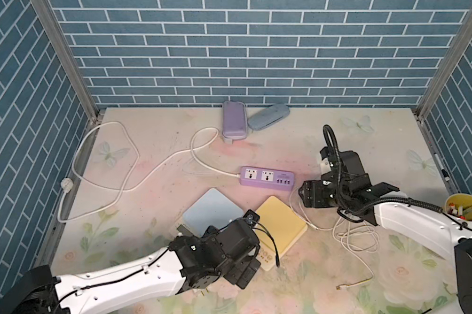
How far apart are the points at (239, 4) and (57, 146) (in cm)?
68.5
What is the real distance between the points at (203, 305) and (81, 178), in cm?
53.9
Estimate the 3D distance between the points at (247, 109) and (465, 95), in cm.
68.9
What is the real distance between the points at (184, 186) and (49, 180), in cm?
38.9
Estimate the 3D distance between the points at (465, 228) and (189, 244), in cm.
42.9
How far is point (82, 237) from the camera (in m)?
0.935
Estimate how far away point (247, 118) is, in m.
1.187
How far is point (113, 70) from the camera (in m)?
1.129
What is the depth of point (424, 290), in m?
0.849
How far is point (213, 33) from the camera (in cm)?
103.0
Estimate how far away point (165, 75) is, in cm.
114.9
